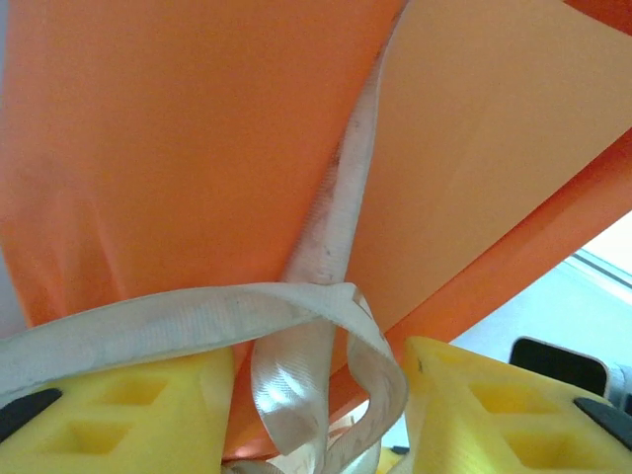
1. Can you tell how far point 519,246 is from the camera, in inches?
4.1 in
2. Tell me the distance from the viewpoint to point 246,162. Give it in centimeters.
7.3 cm
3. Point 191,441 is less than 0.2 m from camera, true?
Yes
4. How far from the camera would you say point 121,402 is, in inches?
2.7 in
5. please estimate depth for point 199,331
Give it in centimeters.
7.1 cm
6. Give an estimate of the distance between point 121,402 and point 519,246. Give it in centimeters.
10.0 cm
